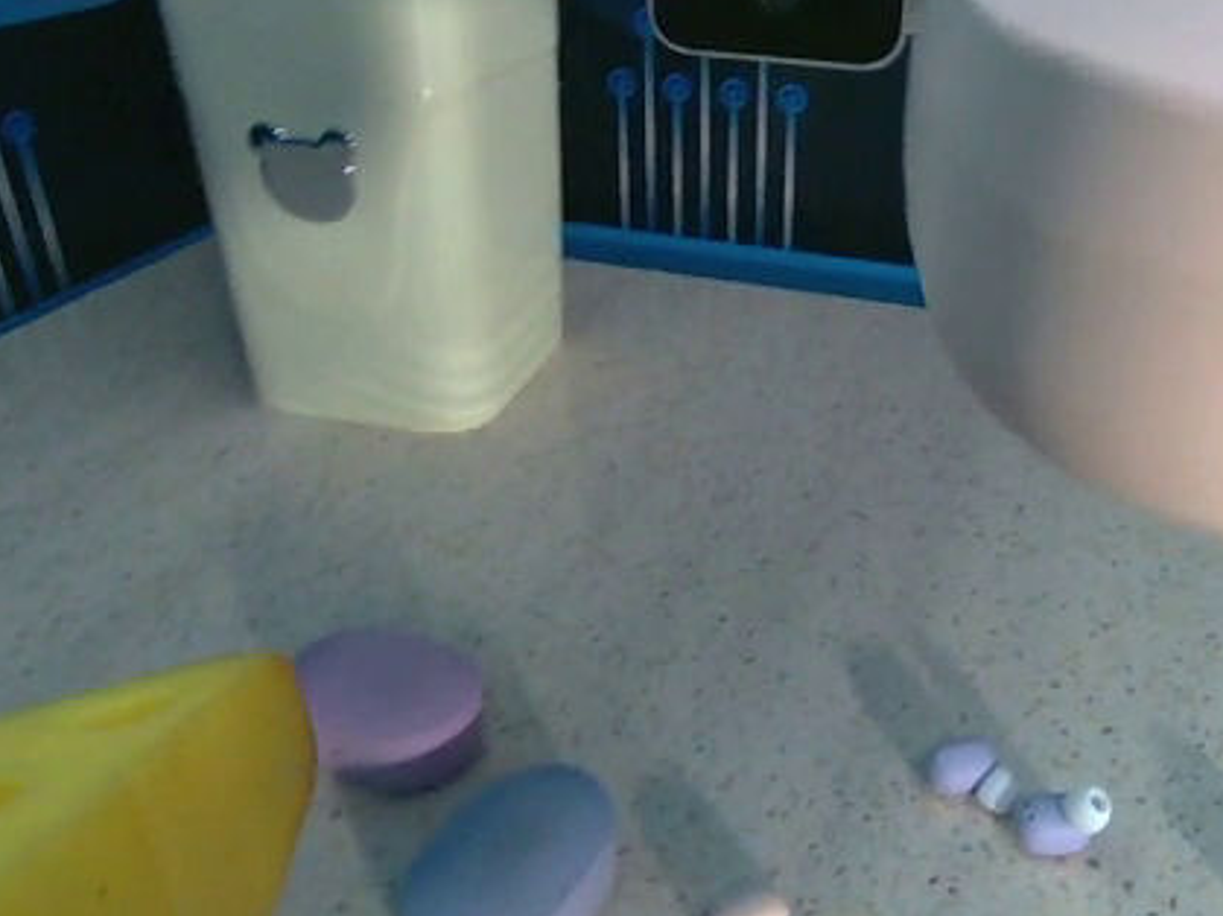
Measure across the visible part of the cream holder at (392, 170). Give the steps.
True size ≈ 14.9 cm
Edges: (202, 179), (558, 170)
Apparent size = √((558 − 202)² + (179 − 170)²) = 356 px
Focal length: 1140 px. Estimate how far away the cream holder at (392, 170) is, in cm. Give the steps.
Depth = focal length × true size / apparent size = 1140 × 14.9 / 356 = 47.7 cm
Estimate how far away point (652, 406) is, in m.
0.524
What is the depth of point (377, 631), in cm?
34.7
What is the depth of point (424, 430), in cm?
49.8
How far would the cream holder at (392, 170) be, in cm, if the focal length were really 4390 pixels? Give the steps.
Depth = focal length × true size / apparent size = 4390 × 14.9 / 356 = 183.7 cm
